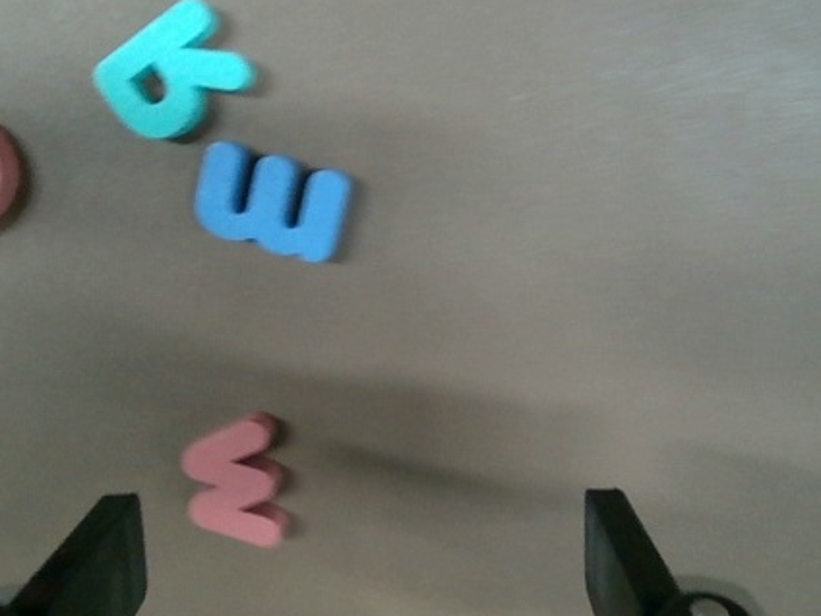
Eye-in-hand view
Input: If the image were mistakenly rotated a full 360 degrees, which side of centre would the teal letter at (163, 76) land on, left or right?
Output: left
Input: To keep clear of the teal letter at (163, 76), should the operator jog the gripper to the right or left, as seen in the camera image?
Output: right
